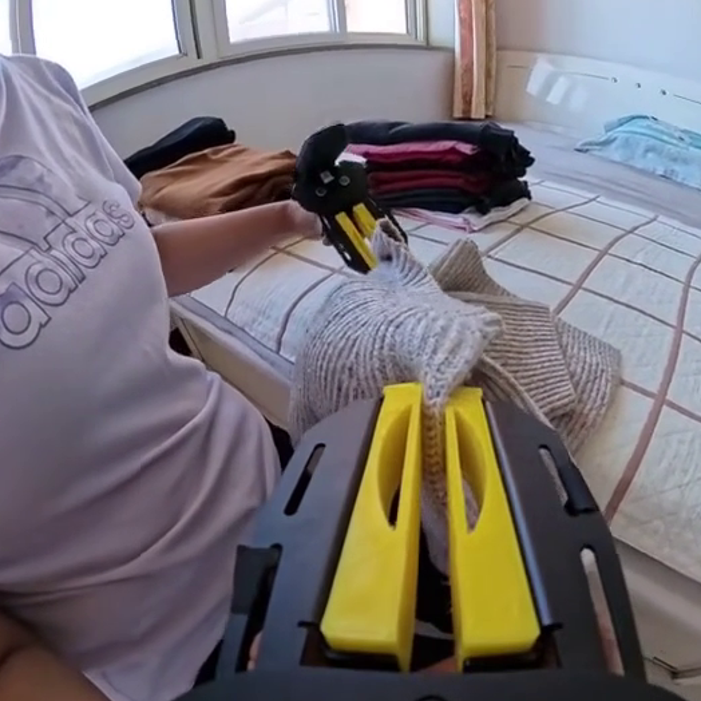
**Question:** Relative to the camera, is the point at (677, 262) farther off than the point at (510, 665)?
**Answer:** Yes

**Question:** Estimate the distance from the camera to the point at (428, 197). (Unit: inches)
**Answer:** 31.5 inches

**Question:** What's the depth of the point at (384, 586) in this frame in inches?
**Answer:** 2.3 inches

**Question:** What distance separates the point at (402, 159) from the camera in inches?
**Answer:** 31.2 inches

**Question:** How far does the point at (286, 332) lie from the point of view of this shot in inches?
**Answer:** 25.4 inches

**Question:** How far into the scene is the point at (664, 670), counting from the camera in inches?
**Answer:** 16.3 inches

